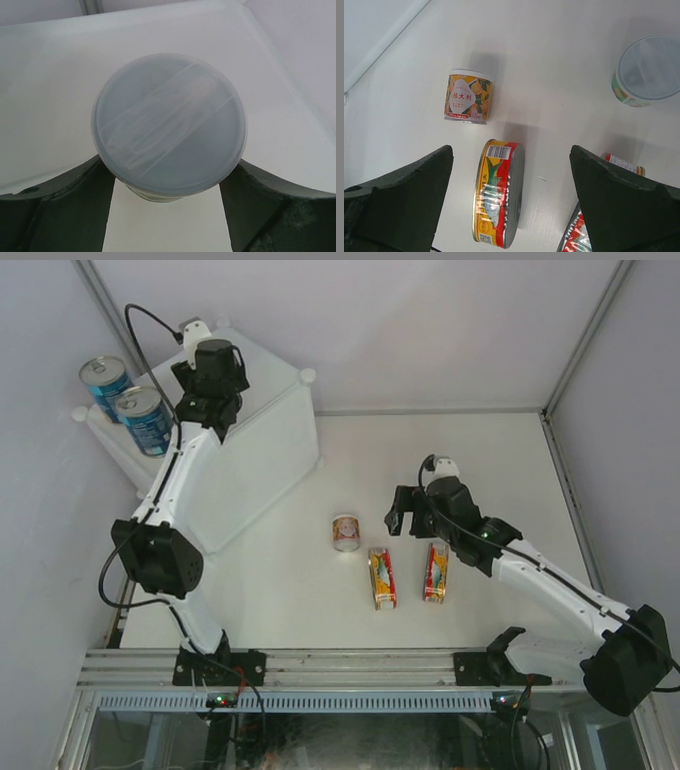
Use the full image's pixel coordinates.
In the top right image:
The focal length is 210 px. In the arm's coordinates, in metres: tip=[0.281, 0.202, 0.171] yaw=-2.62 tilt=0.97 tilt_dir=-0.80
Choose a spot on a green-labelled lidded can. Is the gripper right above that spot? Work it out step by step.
Green-labelled lidded can: pixel (648, 67)
Going straight down, the gripper lands at: (549, 140)
Gap right in the picture ≈ 0.112 m
Gap up in the picture ≈ 0.077 m
Picture right, in the arm's axes = (cos(yaw), sin(yaw)) = (cos(-2.62), sin(-2.62)) = (-0.867, -0.498)
Picture up, in the arm's axes = (-sin(yaw), cos(yaw)) = (0.498, -0.867)
Move = gap right * picture right + gap up * picture up = 0.112 * (-0.867, -0.498) + 0.077 * (0.498, -0.867) = (-0.059, -0.123) m
Target = tip + move = (0.281, 0.202) + (-0.059, -0.123) = (0.222, 0.079) m
Length of the move = sqrt((-0.059)^2 + (-0.123)^2) = 0.136 m
Lined up (within 0.02 m)? 0.136 >= 0.02, so no
